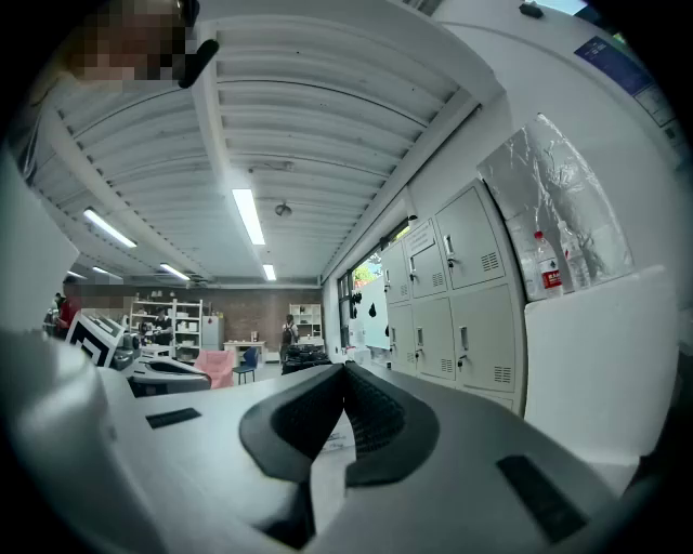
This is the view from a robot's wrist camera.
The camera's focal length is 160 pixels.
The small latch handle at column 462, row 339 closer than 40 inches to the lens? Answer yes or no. Yes
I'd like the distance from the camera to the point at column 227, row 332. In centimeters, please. ~431.3 centimeters
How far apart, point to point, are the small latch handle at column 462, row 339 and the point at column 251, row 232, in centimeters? ~255.4 centimeters
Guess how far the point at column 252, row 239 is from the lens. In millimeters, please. ~2275 millimeters
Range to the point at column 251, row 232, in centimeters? ~207.8 centimeters
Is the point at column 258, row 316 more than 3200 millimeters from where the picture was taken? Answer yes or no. Yes
